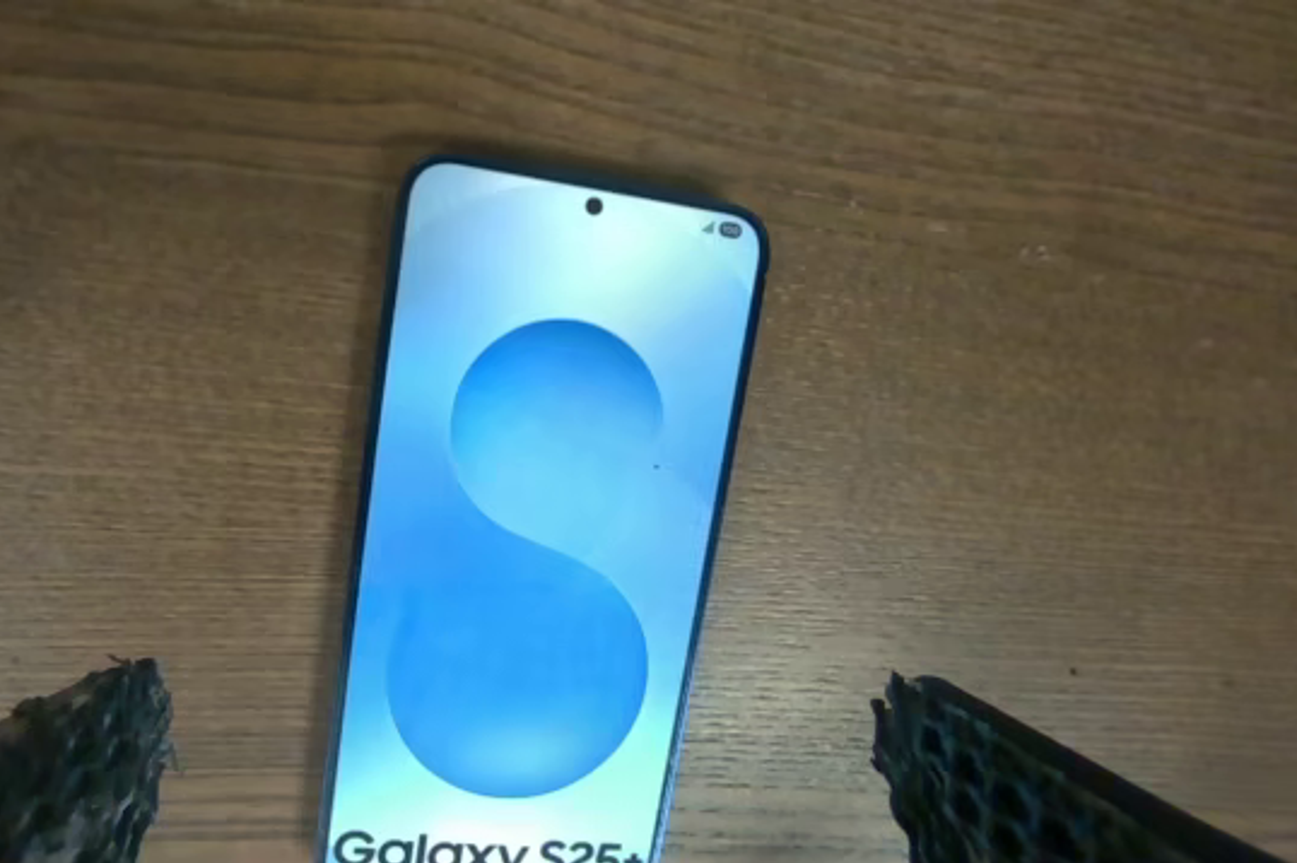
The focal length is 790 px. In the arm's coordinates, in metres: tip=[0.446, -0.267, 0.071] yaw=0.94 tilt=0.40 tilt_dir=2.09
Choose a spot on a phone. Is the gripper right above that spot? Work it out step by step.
Phone: at (574, 280)
Spot straight below the gripper: (476, 565)
Offset right in the image ≈ 0.020 m
Offset up in the image ≈ 0.058 m
Image right, in the arm's axes = (cos(yaw), sin(yaw)) = (cos(0.94), sin(0.94)) = (0.590, 0.808)
Image up, in the arm's axes = (-sin(yaw), cos(yaw)) = (-0.808, 0.590)
Move = offset right × image right + offset up × image up = 0.020 × (0.590, 0.808) + 0.058 × (-0.808, 0.590) = (-0.035, 0.050) m
Goal = tip + move = (0.446, -0.267) + (-0.035, 0.050) = (0.411, -0.217) m
Distance to move = √((-0.035)² + 0.050²) = 0.061 m
Lined up (within 0.02 m)? 0.061 ≥ 0.02, so no
